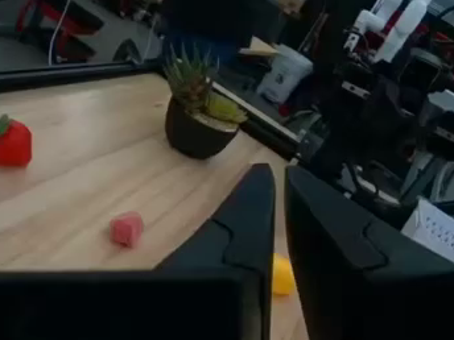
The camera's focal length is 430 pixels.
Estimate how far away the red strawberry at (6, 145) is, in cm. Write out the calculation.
Physical span ~ 4.3 cm
Edge pixels: (6, 115), (6, 165)
Span in pixels = 165 - 115 = 50 px
Depth = focal length * physical span / span in pixels = 430 * 4.3 / 50 = 37.0 cm
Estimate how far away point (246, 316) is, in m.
0.04
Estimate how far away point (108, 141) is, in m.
0.49
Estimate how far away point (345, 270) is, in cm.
6.3
